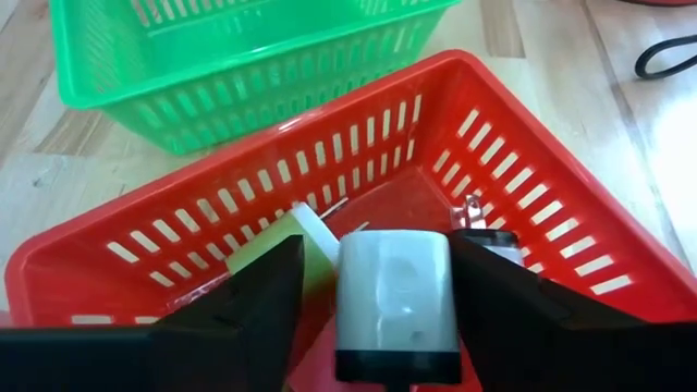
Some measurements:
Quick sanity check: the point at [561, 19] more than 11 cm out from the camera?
Yes

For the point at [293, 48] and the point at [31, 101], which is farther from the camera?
Looks like the point at [31, 101].

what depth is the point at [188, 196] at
The point at [188, 196] sits about 11 cm away.

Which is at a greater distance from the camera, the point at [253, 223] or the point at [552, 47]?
The point at [552, 47], I'd say.

